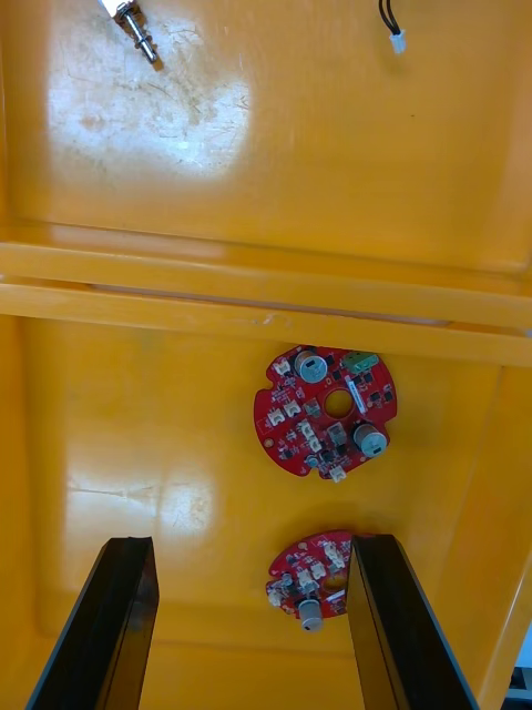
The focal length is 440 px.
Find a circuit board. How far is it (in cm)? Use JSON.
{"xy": [294, 423], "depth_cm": 26.7}
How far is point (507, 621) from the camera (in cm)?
25.0
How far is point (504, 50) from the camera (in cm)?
22.2
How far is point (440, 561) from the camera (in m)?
0.32
